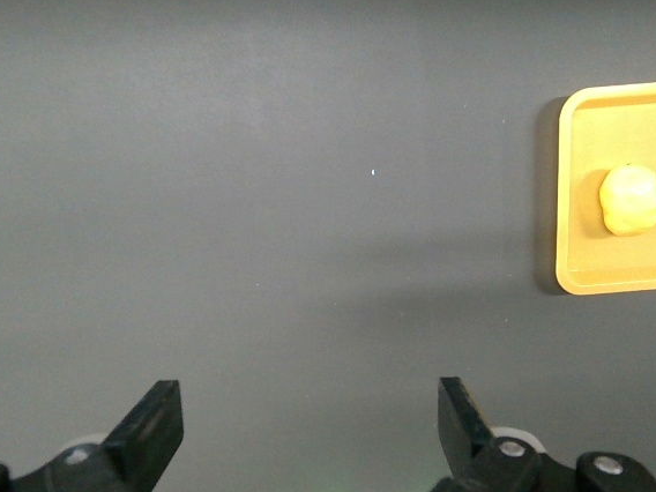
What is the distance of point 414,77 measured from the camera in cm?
55.4

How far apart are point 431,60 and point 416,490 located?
24.77 inches

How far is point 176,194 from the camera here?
596 mm

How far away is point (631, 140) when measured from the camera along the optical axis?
1.836 feet

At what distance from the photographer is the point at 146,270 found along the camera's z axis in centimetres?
62.2

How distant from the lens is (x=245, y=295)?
0.627m

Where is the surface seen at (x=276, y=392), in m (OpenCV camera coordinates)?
(-0.075, 0.214, 0.661)

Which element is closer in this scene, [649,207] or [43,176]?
[649,207]

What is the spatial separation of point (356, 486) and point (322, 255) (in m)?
0.375

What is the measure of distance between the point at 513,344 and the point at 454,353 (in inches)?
3.35

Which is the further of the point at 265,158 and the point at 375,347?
the point at 375,347

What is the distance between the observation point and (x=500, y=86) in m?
0.553

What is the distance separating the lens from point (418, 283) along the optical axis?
2.024 ft

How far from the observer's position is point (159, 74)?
56.1cm

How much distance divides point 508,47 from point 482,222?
0.221 metres

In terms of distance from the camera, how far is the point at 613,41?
536mm

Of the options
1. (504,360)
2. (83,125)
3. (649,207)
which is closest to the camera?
(649,207)

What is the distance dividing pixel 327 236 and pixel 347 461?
0.354m

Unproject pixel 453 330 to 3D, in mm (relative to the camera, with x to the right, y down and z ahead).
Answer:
(178, 121, 632)

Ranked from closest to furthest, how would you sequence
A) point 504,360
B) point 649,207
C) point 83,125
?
point 649,207 → point 83,125 → point 504,360

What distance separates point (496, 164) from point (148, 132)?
1.484 feet

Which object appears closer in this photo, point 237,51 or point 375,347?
point 237,51

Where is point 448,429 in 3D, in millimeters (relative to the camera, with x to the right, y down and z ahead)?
(37, 56, 136)
